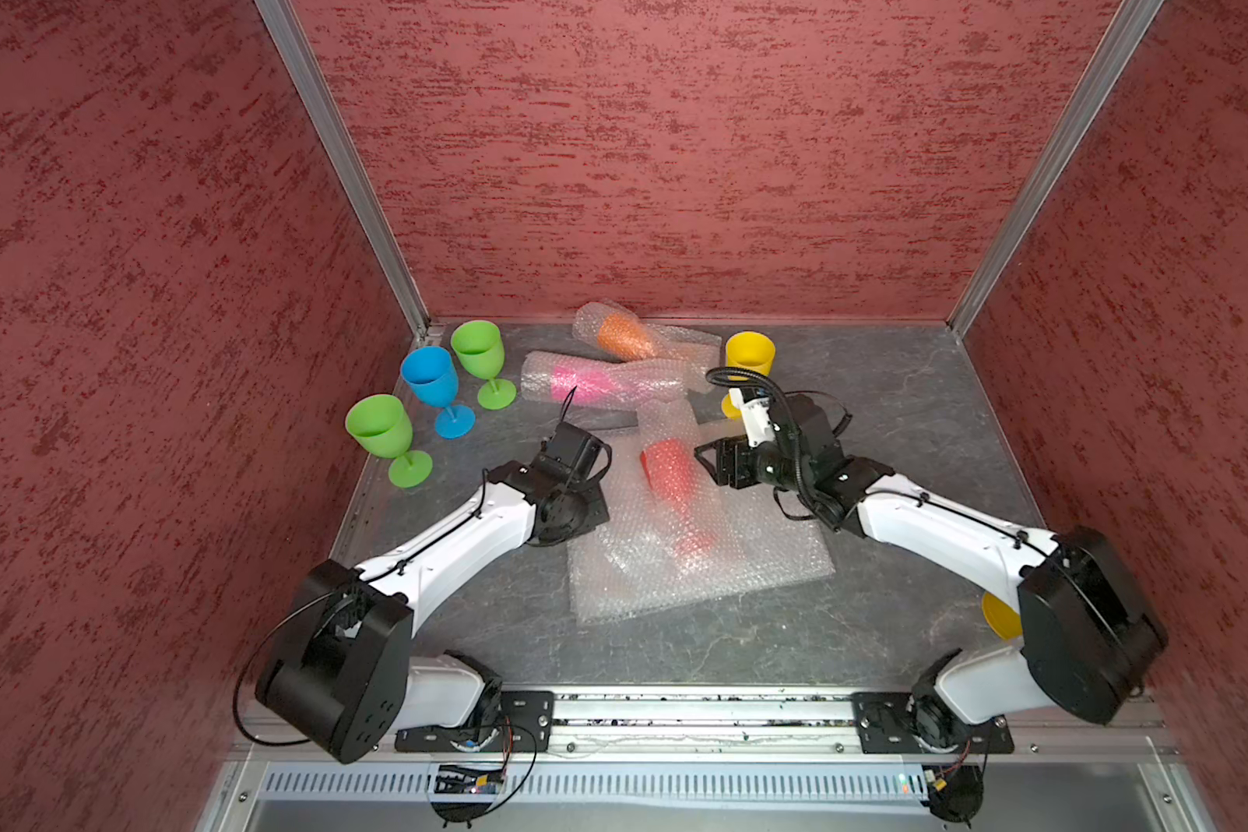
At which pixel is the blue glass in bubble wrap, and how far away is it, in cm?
(426, 369), 99.4 cm
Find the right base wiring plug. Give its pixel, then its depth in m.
(951, 789), 0.722 m
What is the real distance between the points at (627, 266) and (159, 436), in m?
0.771
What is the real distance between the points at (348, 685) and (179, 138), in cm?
64.0
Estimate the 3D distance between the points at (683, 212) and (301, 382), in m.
0.692
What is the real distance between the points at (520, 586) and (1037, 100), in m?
1.121
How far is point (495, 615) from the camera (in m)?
0.849
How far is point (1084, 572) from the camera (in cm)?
48.5
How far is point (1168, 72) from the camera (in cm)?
75.7
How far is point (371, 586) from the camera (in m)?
0.447
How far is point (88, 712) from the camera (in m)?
0.550
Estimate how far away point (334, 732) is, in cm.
41.5
